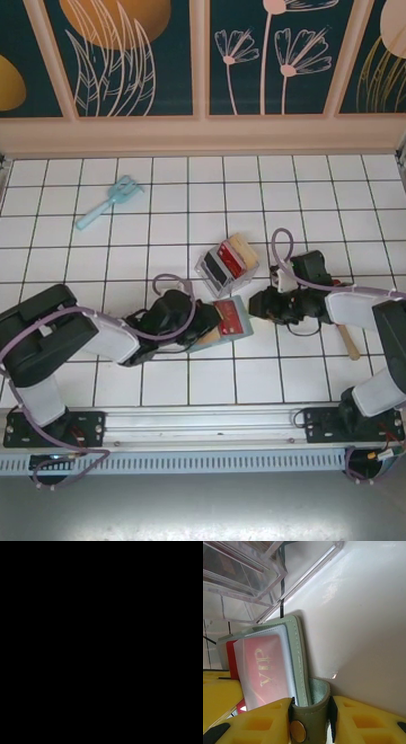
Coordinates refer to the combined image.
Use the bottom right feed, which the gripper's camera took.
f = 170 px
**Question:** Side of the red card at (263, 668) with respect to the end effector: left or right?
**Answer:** left

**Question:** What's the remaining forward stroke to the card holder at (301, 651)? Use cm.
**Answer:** 2.3 centimetres

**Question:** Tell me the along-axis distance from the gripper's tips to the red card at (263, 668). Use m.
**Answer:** 0.036 metres

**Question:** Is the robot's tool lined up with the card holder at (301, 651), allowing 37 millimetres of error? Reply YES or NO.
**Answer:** YES

